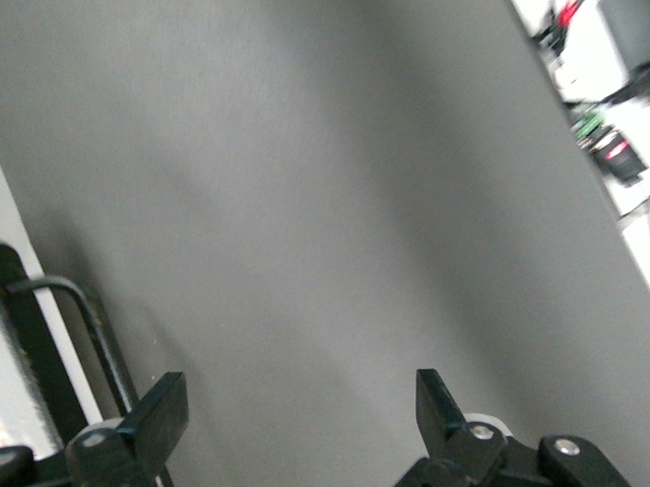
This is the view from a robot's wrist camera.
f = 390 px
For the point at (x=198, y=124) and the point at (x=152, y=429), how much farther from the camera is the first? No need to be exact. 0.20 m
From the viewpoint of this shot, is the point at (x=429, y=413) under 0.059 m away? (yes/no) No
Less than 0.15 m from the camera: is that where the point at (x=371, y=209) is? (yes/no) No
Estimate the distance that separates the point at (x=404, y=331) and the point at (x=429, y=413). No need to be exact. 0.25 m
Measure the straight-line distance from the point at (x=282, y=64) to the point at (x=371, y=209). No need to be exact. 0.15 m
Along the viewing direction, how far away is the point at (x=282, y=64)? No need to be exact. 0.33 m
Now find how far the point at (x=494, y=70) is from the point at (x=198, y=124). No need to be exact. 0.27 m
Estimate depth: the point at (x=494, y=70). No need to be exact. 0.37 m
